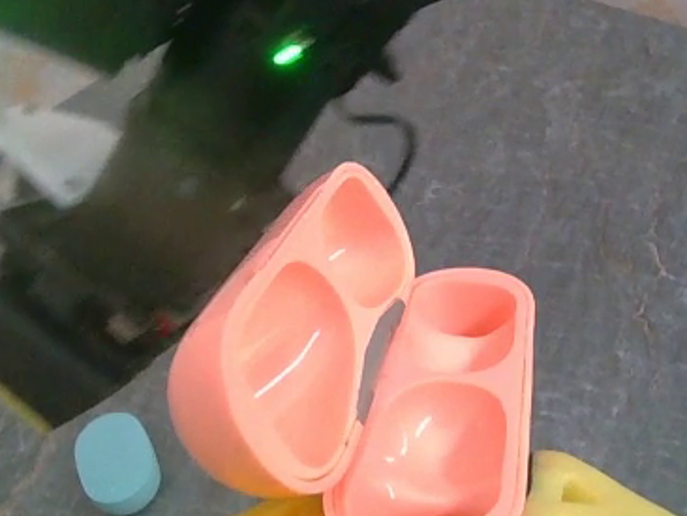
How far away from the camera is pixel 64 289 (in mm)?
254

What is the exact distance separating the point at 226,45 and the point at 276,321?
0.151 metres

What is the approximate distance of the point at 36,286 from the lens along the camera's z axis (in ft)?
0.849

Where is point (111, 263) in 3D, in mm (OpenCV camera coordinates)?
(-76, 2, 251)

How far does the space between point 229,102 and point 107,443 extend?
0.288 meters

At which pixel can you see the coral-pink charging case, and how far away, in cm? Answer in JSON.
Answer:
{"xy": [387, 421], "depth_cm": 8.7}

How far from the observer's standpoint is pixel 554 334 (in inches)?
19.29

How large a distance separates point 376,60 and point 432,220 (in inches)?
14.41

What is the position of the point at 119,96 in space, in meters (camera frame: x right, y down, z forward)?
(-0.215, -0.157, 0.732)

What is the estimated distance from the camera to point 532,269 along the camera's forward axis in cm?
53.0

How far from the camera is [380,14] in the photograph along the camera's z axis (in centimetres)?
19.8

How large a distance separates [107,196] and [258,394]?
189 mm

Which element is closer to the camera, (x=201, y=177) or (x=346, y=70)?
(x=346, y=70)

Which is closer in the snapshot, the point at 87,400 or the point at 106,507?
the point at 87,400

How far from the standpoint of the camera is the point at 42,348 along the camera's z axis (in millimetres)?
273

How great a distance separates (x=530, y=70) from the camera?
696mm

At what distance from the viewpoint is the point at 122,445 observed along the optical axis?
1.456 ft

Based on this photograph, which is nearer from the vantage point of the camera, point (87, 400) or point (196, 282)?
point (196, 282)

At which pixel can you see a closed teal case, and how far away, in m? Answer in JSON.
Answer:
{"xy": [121, 462], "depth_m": 0.436}
